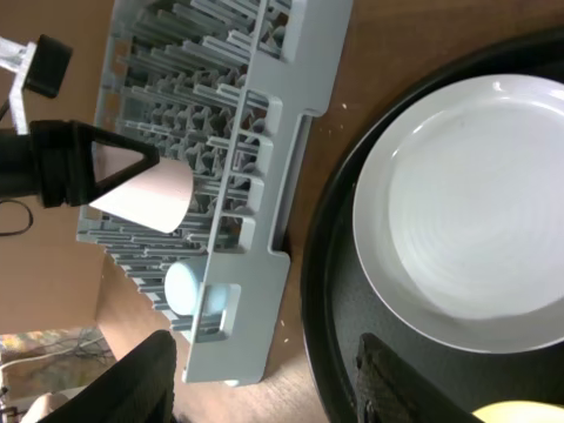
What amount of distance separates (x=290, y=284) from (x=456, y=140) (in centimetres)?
22.3

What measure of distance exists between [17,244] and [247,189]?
65.7 cm

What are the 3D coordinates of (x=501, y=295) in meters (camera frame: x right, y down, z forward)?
(0.148, 0.057, 0.265)

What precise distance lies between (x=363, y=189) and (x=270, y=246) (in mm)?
120

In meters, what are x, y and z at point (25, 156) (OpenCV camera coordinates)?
(-0.199, -0.043, 0.284)

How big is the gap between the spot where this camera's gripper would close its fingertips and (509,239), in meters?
0.233

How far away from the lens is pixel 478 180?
28.2 cm

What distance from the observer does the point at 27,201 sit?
0.761m

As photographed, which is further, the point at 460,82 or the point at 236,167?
the point at 236,167

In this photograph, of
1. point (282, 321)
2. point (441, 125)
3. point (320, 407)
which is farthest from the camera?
point (282, 321)

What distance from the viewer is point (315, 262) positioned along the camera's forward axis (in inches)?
15.00

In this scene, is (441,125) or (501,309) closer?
(501,309)

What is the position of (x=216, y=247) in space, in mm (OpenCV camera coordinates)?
(-64, 35, 369)

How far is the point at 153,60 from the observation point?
0.636m

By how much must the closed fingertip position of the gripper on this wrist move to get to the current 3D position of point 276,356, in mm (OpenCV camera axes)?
(-1, 129, 335)

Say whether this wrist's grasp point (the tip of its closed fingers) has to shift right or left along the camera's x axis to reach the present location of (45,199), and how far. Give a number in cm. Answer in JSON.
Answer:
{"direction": "left", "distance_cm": 17.6}

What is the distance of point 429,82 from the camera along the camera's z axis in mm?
298

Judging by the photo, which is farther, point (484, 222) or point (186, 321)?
point (186, 321)

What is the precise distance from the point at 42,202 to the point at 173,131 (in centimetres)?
35.1

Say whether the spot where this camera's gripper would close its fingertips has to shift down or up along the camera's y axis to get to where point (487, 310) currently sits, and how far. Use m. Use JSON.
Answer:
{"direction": "down", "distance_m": 0.034}

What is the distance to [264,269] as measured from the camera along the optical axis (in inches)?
16.01

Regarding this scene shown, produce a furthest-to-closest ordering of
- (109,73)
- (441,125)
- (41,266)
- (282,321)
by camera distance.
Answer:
1. (41,266)
2. (109,73)
3. (282,321)
4. (441,125)

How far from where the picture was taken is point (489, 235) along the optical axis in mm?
274

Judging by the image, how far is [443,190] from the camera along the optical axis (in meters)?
0.300

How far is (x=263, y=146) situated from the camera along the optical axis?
0.376 m

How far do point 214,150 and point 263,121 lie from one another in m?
0.173

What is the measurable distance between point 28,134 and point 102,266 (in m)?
0.682
